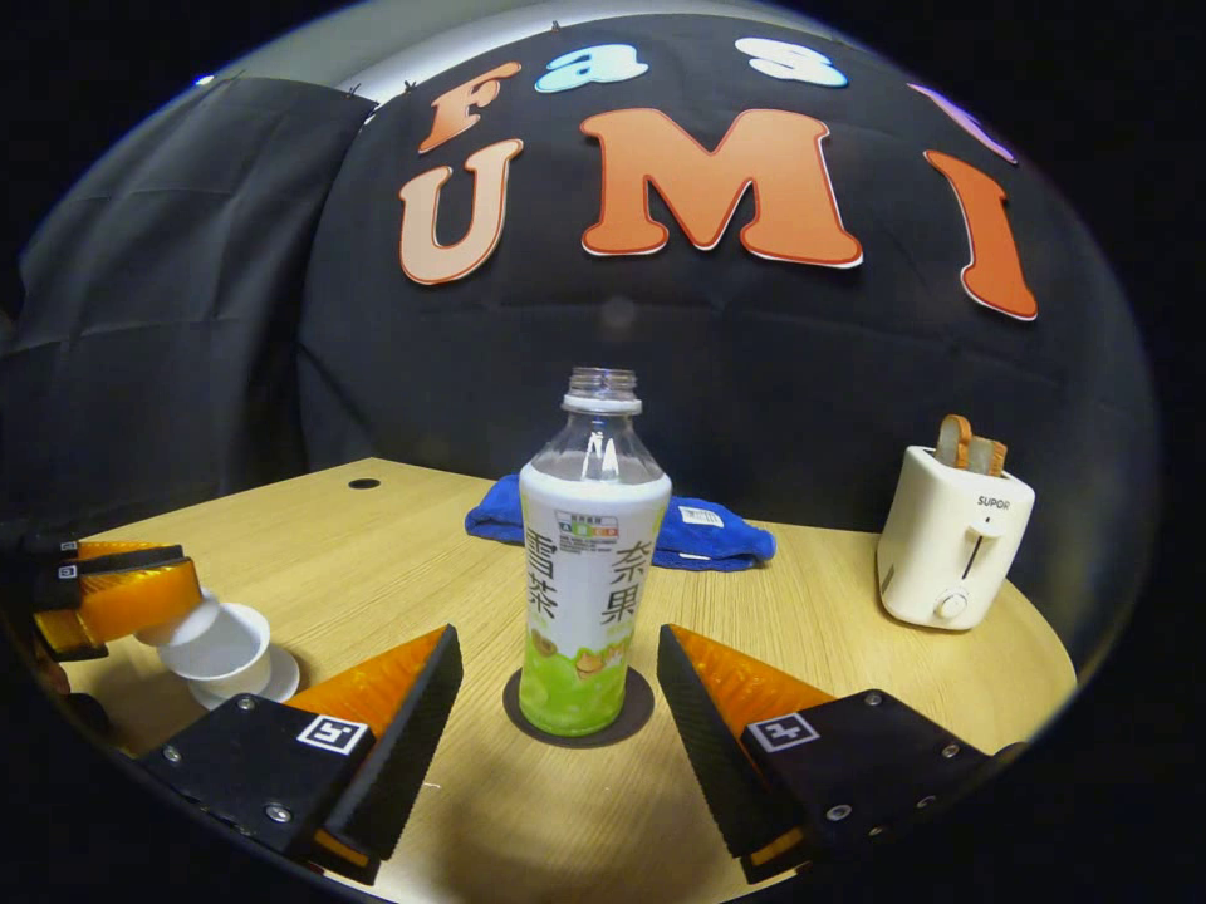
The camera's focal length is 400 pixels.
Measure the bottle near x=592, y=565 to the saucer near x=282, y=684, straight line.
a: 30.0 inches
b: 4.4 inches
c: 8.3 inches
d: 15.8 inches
c: 8.3 inches
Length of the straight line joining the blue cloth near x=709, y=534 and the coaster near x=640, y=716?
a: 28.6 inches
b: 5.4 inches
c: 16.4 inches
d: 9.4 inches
d: 9.4 inches
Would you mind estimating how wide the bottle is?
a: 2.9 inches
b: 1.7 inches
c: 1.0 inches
b: 1.7 inches
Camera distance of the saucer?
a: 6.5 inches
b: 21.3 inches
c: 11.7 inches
a: 6.5 inches
